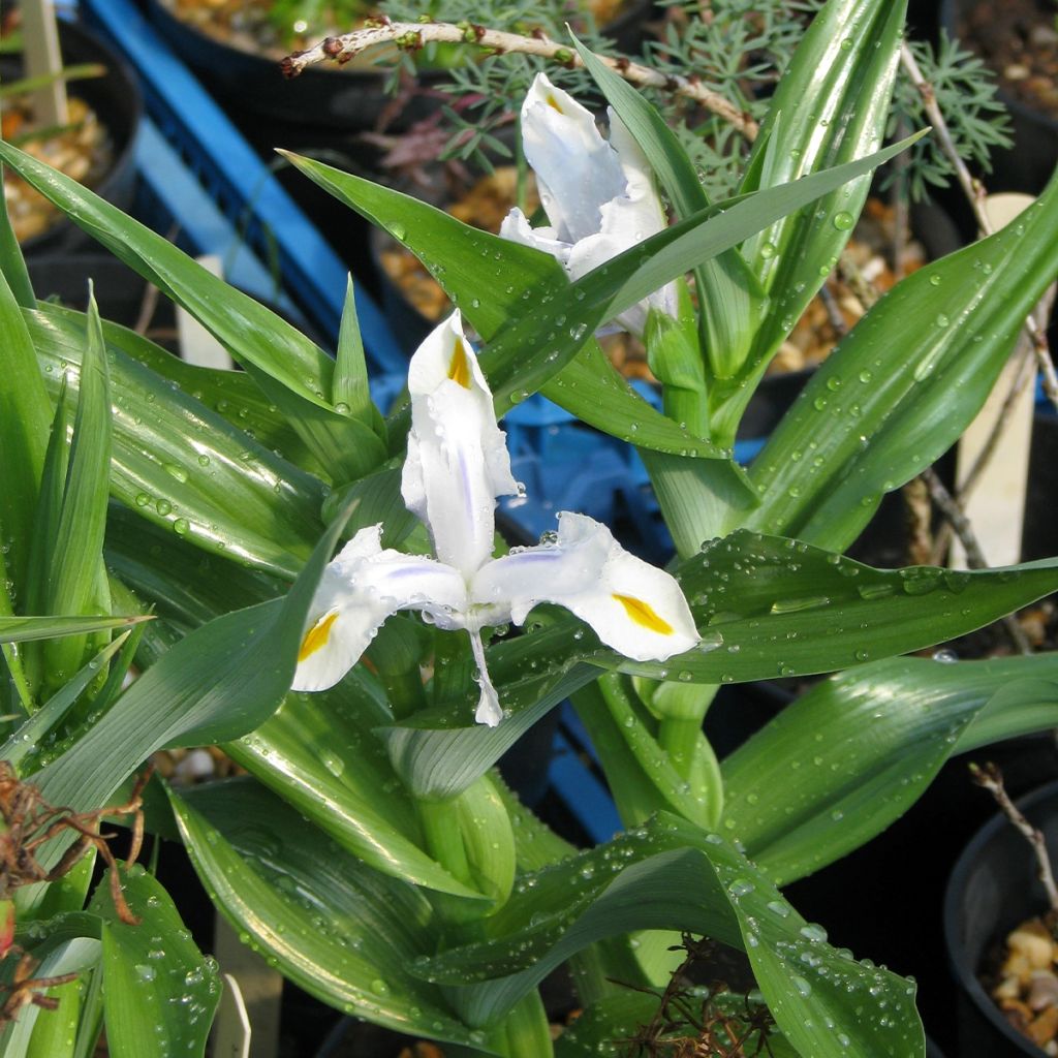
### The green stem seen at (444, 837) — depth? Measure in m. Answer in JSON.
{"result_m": 0.435}

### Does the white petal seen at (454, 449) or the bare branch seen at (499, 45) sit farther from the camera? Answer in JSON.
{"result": "bare branch"}

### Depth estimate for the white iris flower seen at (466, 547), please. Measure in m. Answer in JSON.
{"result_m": 0.381}

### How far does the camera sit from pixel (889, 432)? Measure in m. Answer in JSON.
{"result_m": 0.454}

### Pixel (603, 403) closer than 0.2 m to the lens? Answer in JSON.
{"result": false}

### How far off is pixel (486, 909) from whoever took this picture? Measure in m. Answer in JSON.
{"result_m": 0.444}

